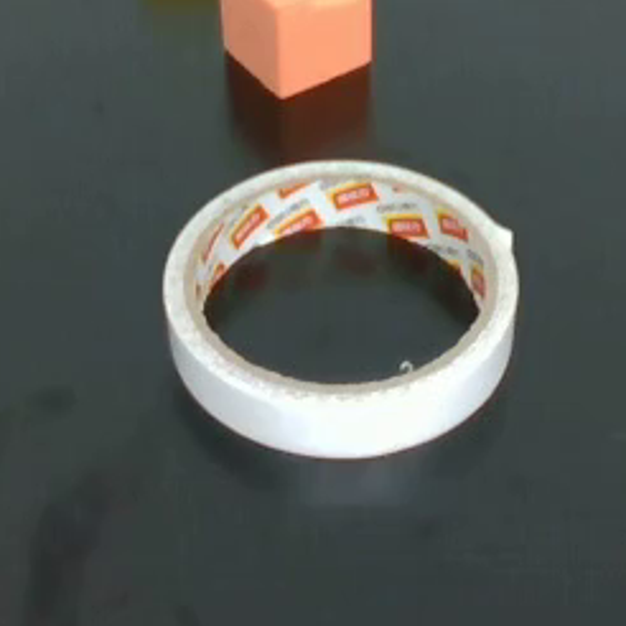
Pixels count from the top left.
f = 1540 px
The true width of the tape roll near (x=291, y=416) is 3 in.
